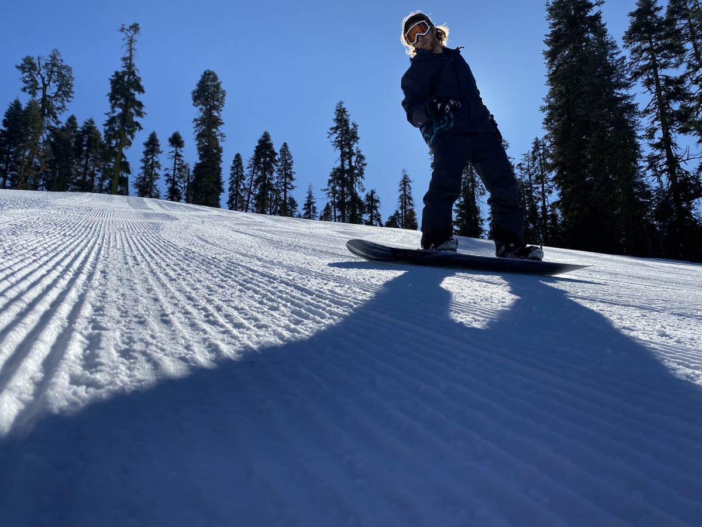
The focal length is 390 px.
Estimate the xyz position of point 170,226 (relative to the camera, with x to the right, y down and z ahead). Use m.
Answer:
(-1.94, -0.39, 4.17)

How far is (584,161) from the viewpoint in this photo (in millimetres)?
18188

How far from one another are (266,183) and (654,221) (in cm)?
3100

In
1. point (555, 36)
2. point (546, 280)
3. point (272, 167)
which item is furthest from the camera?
point (272, 167)

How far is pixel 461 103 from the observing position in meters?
2.86

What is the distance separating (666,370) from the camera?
0.75 meters

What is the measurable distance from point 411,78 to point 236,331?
2717 millimetres

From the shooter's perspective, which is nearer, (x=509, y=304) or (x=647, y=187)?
(x=509, y=304)

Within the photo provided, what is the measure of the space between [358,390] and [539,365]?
0.37 meters

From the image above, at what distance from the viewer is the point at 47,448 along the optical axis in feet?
1.41

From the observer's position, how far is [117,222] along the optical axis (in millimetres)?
4172

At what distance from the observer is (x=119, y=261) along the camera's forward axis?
1759mm

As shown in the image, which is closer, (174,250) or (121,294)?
(121,294)

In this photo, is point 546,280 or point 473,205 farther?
point 473,205

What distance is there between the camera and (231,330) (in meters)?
0.90

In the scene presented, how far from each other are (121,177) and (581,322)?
34237 mm

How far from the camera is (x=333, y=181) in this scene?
32219 millimetres

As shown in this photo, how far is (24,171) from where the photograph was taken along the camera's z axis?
30.8 meters

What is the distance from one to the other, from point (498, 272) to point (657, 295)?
74 cm

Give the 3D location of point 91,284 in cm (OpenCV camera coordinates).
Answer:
(-85, 7, 127)

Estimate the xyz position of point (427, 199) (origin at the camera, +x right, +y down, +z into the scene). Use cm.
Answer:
(55, -46, 280)

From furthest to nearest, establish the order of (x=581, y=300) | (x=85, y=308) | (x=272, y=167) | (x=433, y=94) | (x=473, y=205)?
1. (x=272, y=167)
2. (x=473, y=205)
3. (x=433, y=94)
4. (x=581, y=300)
5. (x=85, y=308)

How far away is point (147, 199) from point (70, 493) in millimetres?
12931
